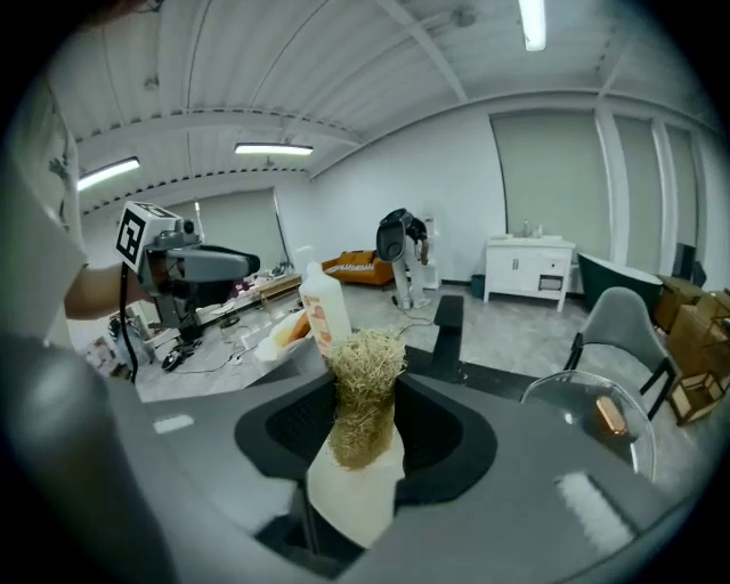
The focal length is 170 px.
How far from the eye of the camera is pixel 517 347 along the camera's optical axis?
118.1 cm

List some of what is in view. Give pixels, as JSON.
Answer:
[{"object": "soft tan fibre scrubber", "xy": [367, 366]}]

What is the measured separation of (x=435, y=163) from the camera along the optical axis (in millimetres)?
2149

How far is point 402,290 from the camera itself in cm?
213.2

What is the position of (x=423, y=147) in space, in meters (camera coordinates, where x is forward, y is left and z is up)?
(2.137, -0.849, 2.152)

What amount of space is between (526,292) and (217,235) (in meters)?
5.38

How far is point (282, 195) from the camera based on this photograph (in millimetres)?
3513

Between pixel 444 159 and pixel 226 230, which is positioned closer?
pixel 444 159

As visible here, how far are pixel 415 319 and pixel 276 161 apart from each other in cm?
386.3

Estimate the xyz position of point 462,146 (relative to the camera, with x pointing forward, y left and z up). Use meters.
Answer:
(1.802, -1.304, 1.961)

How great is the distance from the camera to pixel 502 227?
1.92m

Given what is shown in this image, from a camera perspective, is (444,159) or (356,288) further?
(356,288)

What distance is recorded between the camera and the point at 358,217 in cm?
348.9

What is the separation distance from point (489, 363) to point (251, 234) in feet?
15.27

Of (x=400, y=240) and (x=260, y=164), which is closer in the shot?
(x=400, y=240)

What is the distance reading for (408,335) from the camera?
170.2cm

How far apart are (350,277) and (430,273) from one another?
153.1cm

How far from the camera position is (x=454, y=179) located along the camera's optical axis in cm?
208.2
